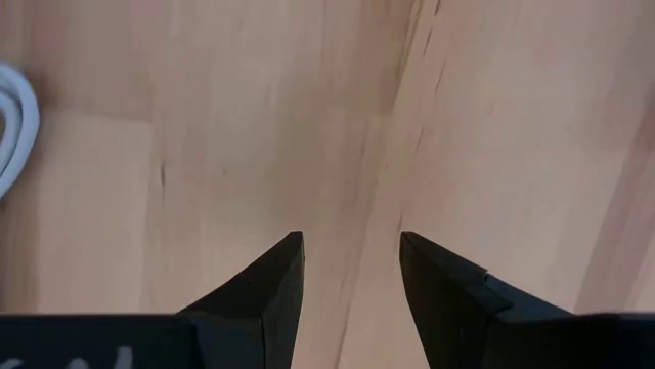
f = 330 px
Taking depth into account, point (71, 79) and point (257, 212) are 8.6 cm apart.
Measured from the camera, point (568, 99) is 14.4 cm away.
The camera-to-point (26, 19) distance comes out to 11.9 cm.
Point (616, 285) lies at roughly 16.9 cm from the camera.
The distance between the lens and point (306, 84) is 13.2 cm.
